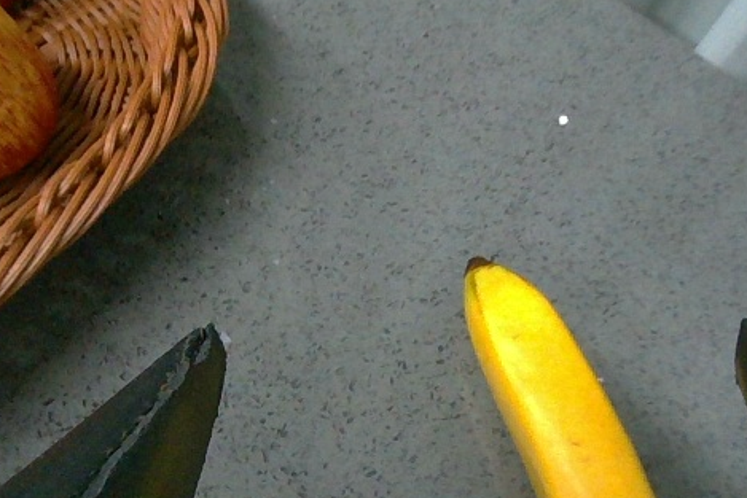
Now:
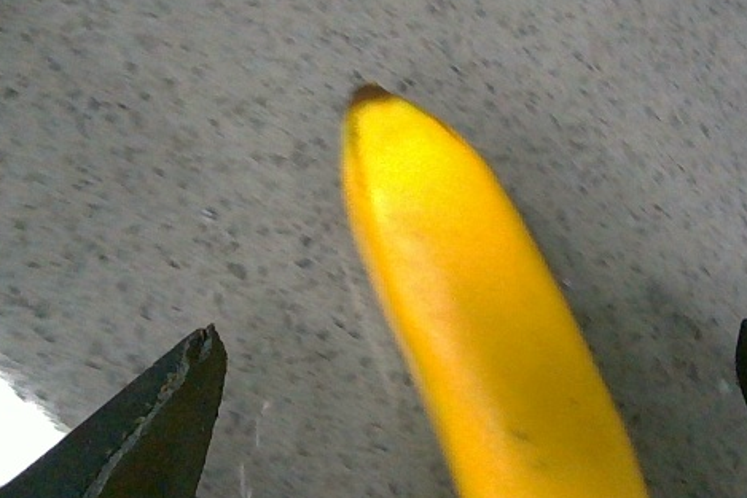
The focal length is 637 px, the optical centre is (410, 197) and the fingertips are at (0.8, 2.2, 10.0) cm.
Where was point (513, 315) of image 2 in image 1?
[567, 380]
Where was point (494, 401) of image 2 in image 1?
[558, 425]
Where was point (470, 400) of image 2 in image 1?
[543, 426]
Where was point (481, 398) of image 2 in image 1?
[550, 424]
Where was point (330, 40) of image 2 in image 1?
[449, 230]
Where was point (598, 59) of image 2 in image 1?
[610, 240]
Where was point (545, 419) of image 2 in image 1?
[588, 434]
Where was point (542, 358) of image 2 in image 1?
[585, 402]
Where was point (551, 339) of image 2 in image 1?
[591, 393]
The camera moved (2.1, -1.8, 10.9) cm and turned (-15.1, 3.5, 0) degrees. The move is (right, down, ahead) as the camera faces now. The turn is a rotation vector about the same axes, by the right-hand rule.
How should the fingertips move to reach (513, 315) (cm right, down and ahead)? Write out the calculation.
Match in image 1: (567, 380)
Lens distortion: small
Without the rotation = (567, 380) rotated by (15.1, -3.5, 0) degrees = (521, 206)
Shift in y = 206 − 315 = -109 px
Pixels from centre = 206 − 197 = 9 px
Depth = (focal length × move down − pixels from centre × move ahead) / shift = (637 × (-1.8) − 9 × 10.9) / (-109) = (-1146.6 − 98.1) / (-109) = -1244.7 / (-109) = 11.4 cm
Right of the camera = (x − centre x) × depth / focal length = (513 − 410) × 11.4 / 637 = 1.8 cm
Down from the camera = (y − centre y) × depth / focal length = (315 − 197) × 11.4 / 637 = 2.1 cm
From the fingertips = (right, down, depth) − fingertips = (1.8, 2.1, 11.4) − (0.8, 2.2, 10.0) = (1.0, -0.1, 1.4) cm
Between the fingers? maybe
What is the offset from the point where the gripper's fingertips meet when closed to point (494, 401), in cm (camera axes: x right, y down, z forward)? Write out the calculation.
Match in image 1: (558, 425)
Lens distortion: small
Without the rotation = (558, 425) rotated by (15.1, -3.5, 0) degrees = (510, 247)
Shift in y = 247 − 401 = -154 px
Pixels from centre = 247 − 197 = 50 px
Depth = (focal length × move down − pixels from centre × move ahead) / shift = (637 × (-1.8) − 50 × 10.9) / (-154) = (-1146.6 − 545) / (-154) = -1691.6 / (-154) = 11.0 cm
Right of the camera = (x − centre x) × depth / focal length = (494 − 410) × 11.0 / 637 = 1.5 cm
Down from the camera = (y − centre y) × depth / focal length = (401 − 197) × 11.0 / 637 = 3.5 cm
From the fingertips = (right, down, depth) − fingertips = (1.5, 3.5, 11.0) − (0.8, 2.2, 10.0) = (0.7, 1.3, 1.0) cm
Between the fingers? maybe
